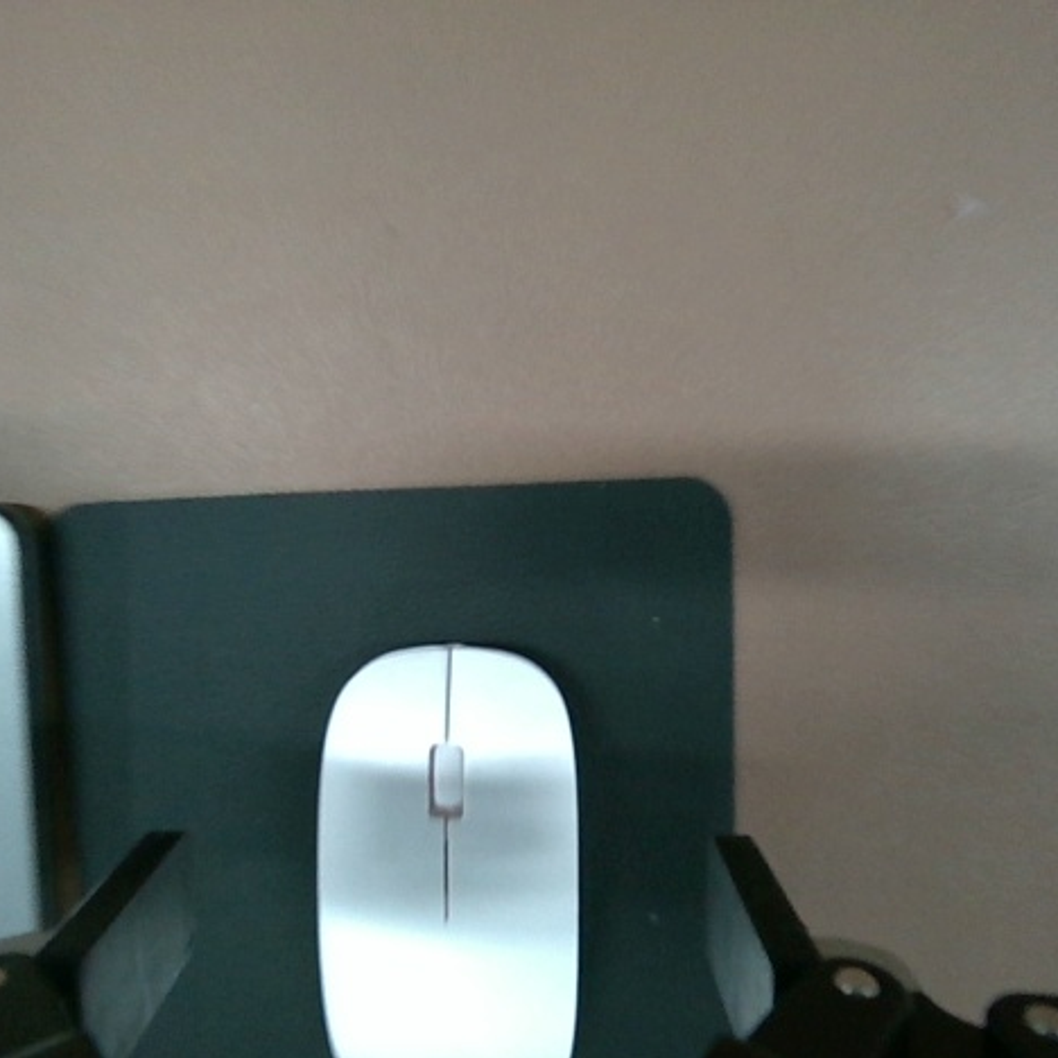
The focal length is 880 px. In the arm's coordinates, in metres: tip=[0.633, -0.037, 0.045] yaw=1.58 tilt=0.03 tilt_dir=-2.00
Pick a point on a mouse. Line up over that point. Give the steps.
Mouse: pixel (448, 769)
Spot straight below the gripper: (461, 826)
Gap right in the picture ≈ -0.003 m
Gap up in the picture ≈ 0.013 m
Picture right, in the arm's axes = (cos(yaw), sin(yaw)) = (cos(1.58), sin(1.58)) = (-0.009, 1.000)
Picture up, in the arm's axes = (-sin(yaw), cos(yaw)) = (-1.000, -0.009)
Move = gap right × picture right + gap up × picture up = -0.003 × (-0.009, 1.000) + 0.013 × (-1.000, -0.009) = (-0.013, -0.003) m
Target = tip + move = (0.633, -0.037) + (-0.013, -0.003) = (0.620, -0.040) m
Distance to move = √((-0.013)² + (-0.003)²) = 0.013 m
Lined up to begin with (within 0.02 m)? 0.013 < 0.02, so yes
